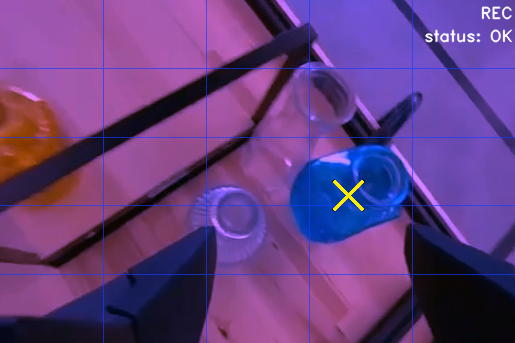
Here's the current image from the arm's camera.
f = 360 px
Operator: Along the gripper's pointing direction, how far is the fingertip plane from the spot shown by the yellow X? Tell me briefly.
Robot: Still 5.9 inches.
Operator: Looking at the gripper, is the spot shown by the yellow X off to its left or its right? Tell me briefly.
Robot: Right, judging by the image.
